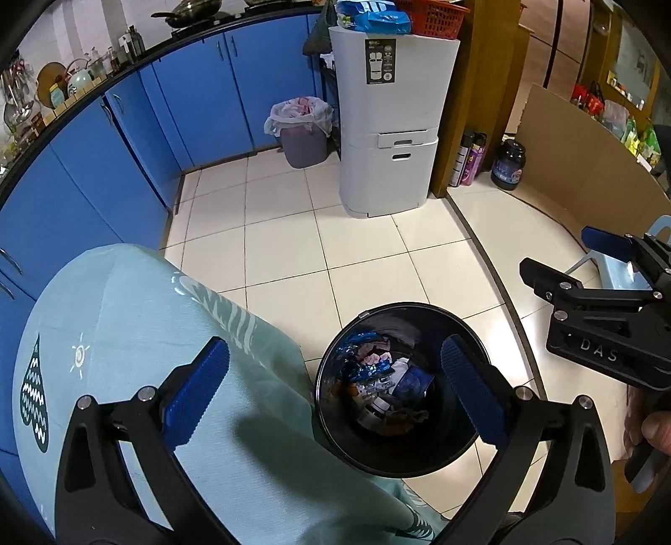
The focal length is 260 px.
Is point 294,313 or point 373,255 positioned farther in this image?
point 373,255

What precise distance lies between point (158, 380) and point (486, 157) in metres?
1.40

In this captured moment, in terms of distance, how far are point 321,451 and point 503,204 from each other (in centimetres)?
123.2

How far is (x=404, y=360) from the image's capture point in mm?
492

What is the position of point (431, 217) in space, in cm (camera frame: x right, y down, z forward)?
(40.1, -21.4, 100.9)

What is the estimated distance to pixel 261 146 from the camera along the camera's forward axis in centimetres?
129.3

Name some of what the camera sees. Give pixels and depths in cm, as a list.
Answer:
- round black trash bin (461,323): 29.6 cm
- pale teal cloth (125,335): 16.8 cm
- purple lined bin (302,134): 105.7 cm

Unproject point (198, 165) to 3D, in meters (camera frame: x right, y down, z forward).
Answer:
(-0.802, -0.608, 1.279)

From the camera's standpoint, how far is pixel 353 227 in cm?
100.3

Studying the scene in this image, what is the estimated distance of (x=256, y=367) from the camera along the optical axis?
0.641 feet

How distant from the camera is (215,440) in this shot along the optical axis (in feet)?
0.42

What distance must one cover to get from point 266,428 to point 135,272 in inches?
7.74

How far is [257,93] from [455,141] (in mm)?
943

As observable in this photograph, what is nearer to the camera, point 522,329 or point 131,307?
point 131,307

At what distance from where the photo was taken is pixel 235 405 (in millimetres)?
141

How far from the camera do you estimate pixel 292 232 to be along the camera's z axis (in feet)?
3.31

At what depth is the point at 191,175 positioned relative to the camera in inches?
51.05

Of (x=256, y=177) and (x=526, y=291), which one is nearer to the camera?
(x=526, y=291)
